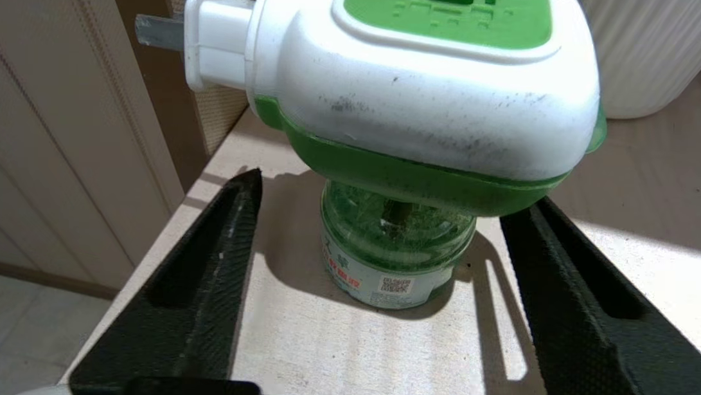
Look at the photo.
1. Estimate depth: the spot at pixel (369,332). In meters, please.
0.123 m
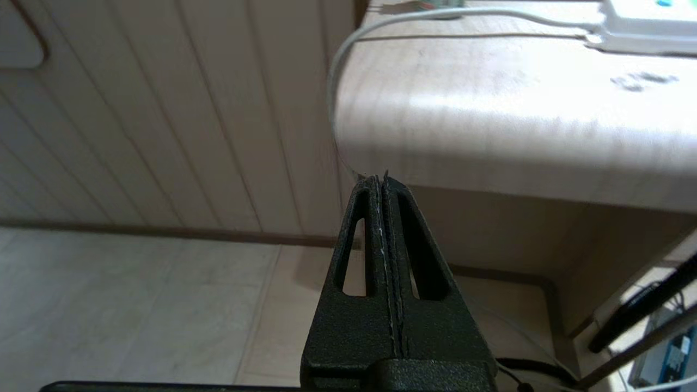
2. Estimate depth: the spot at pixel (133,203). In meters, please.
1.084 m
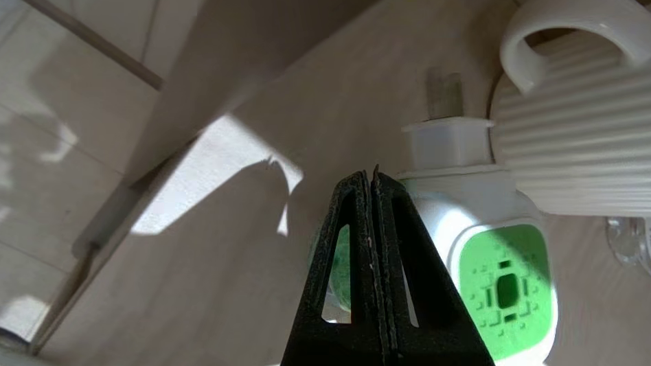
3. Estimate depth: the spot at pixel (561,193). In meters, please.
0.210 m
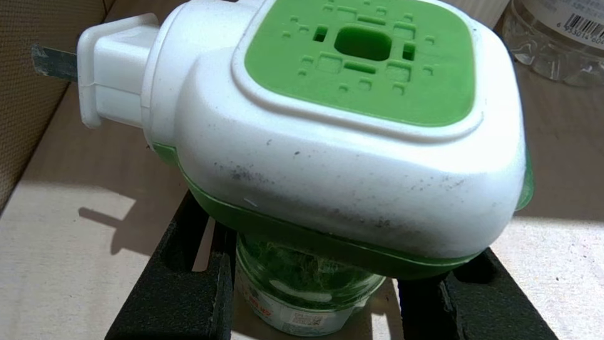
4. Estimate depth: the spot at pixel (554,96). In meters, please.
0.213 m
